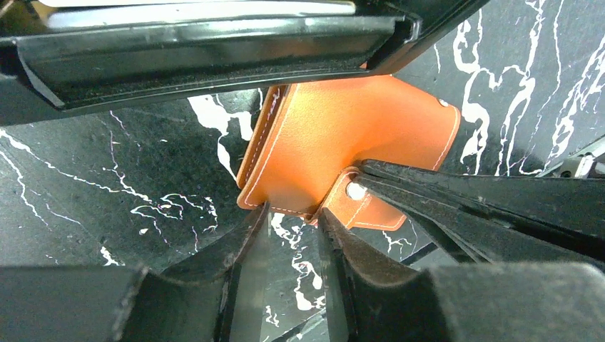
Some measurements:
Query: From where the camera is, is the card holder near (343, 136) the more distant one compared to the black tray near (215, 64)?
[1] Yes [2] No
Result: 1
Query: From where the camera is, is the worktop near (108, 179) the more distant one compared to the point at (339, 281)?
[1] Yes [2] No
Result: 1
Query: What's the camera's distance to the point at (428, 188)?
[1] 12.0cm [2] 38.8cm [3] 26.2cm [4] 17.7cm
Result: 1
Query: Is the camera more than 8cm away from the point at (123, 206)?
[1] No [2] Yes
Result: 2
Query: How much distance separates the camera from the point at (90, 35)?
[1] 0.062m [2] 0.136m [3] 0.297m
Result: 1
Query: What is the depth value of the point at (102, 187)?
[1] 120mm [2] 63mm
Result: 1
